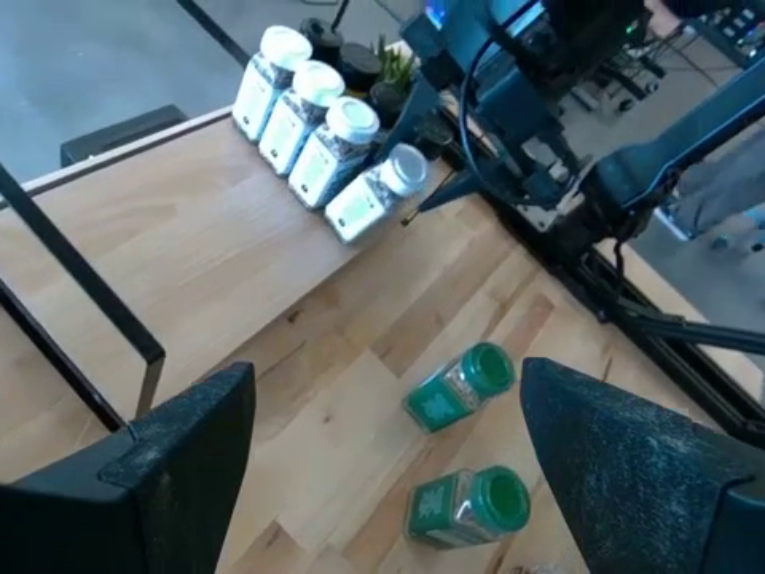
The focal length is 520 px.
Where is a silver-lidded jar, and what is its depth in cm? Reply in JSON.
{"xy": [273, 64], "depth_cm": 45.2}
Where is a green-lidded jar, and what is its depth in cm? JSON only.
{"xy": [470, 504], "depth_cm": 36.6}
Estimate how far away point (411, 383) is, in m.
0.52
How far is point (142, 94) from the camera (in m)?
1.64
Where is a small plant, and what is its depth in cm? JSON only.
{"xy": [397, 64], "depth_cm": 60.6}
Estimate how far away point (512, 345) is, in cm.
60.0
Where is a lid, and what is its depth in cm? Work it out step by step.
Position in the image: (351, 118)
Endpoints: (329, 107), (375, 133)
Size in pixels = √((375 − 329)² + (133 − 107)²) = 53 px
Real size ≈ 4.4 cm
Depth = focal length × real size / size in pixels = 520 × 4.4 / 53 = 43.2 cm
